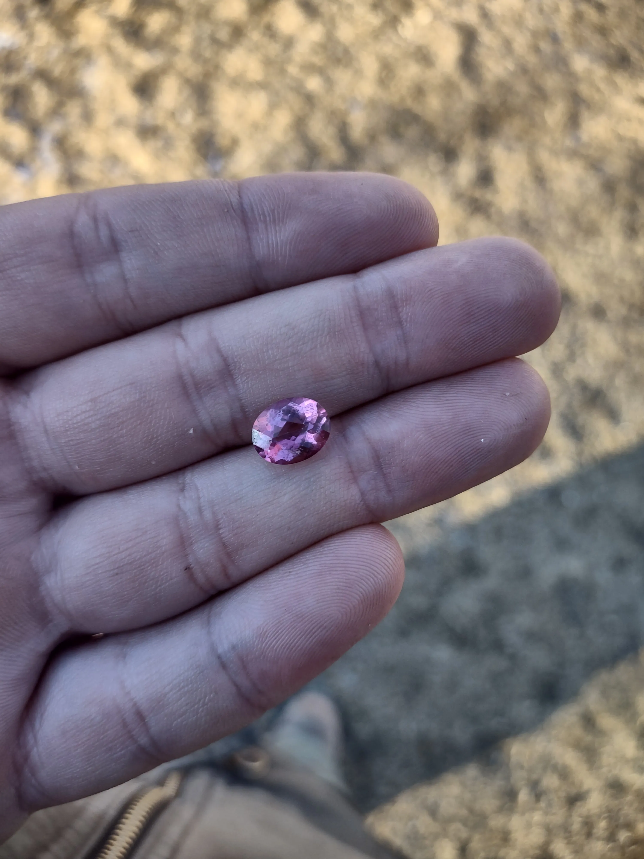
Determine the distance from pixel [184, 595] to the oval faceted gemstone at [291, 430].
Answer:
Roughly 2.8 cm.
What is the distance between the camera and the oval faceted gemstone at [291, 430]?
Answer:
Roughly 14.6 cm.
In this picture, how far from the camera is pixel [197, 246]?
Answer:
Roughly 15.5 cm.
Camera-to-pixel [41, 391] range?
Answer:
Roughly 15.4 cm.
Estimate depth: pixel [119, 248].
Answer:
Roughly 15.5 cm.
